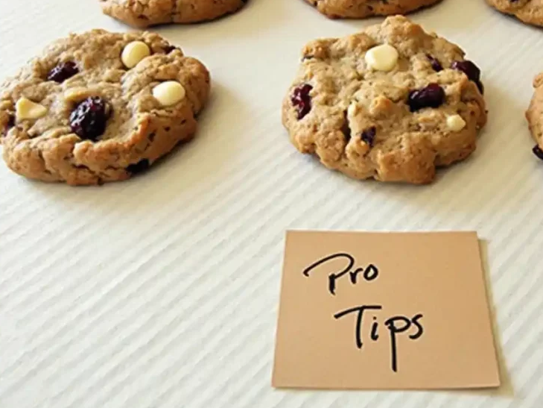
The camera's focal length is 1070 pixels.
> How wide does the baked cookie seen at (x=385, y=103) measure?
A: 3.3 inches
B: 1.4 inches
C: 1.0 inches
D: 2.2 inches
A
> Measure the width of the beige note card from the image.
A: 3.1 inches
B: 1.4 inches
A
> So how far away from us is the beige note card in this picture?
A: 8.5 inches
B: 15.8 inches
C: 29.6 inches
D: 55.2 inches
B
